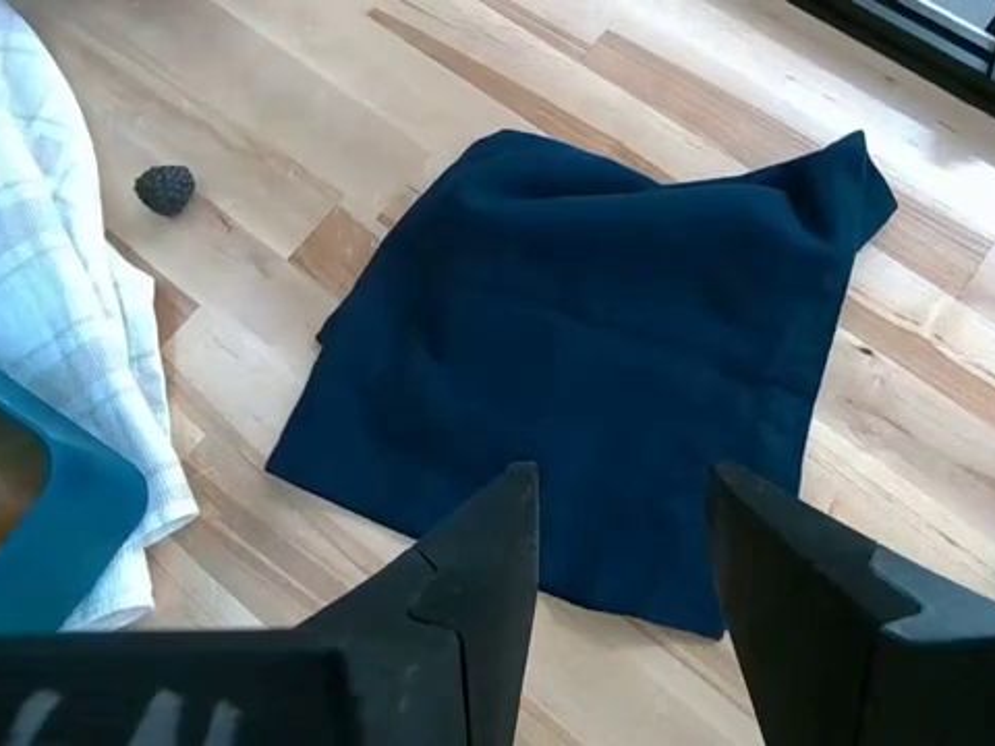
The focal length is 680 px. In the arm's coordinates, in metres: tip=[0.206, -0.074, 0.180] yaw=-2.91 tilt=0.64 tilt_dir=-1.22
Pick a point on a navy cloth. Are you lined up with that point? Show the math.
Navy cloth: at (595, 374)
Going straight down, the gripper lands at: (629, 536)
Error right in the picture ≈ -0.014 m
Error up in the picture ≈ 0.071 m
Picture right, in the arm's axes = (cos(yaw), sin(yaw)) = (cos(-2.91), sin(-2.91)) = (-0.973, -0.230)
Picture up, in the arm's axes = (-sin(yaw), cos(yaw)) = (0.230, -0.973)
Move = error right × picture right + error up × picture up = -0.014 × (-0.973, -0.230) + 0.071 × (0.230, -0.973) = (0.030, -0.066) m
New position = tip + move = (0.206, -0.074) + (0.030, -0.066) = (0.236, -0.140) m
Length of the move = √(0.030² + (-0.066)²) = 0.072 m
Lined up (within 0.02 m)? 0.072 ≥ 0.02, so no
